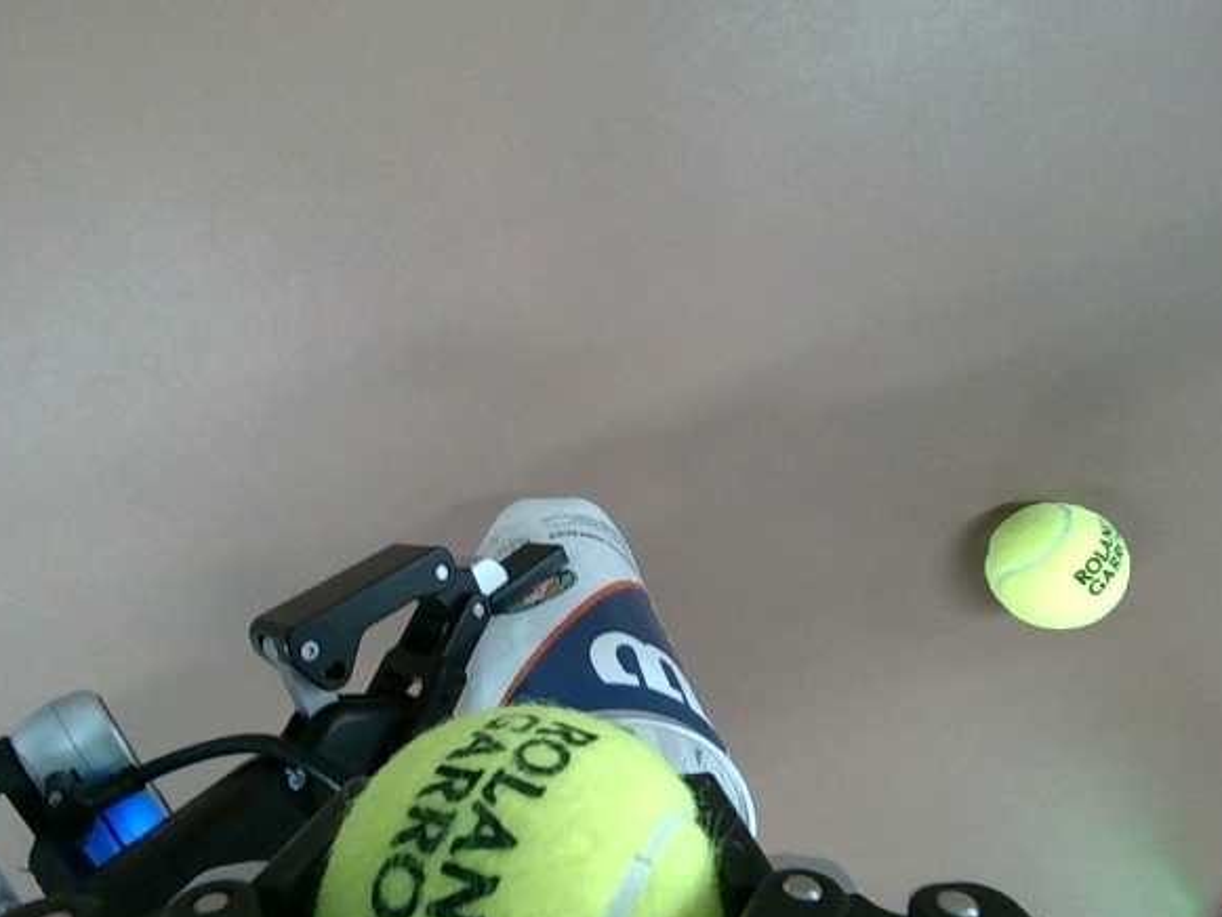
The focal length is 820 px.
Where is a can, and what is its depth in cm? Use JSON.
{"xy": [583, 642], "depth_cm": 24.6}
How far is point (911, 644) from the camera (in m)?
0.500
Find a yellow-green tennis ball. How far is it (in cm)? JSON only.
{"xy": [522, 863], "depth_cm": 9.3}
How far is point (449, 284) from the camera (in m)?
0.445
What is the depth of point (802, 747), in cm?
53.3
